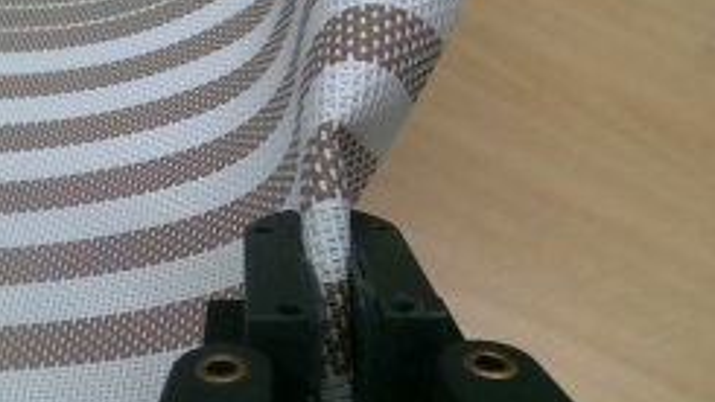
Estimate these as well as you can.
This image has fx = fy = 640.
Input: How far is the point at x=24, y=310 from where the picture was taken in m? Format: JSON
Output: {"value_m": 0.155}
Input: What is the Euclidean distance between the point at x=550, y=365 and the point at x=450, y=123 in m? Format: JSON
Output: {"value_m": 0.091}
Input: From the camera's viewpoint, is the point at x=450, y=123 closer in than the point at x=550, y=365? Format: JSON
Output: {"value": false}
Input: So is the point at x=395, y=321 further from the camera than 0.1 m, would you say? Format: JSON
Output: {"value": false}
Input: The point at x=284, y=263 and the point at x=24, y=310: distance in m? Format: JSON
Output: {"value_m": 0.104}
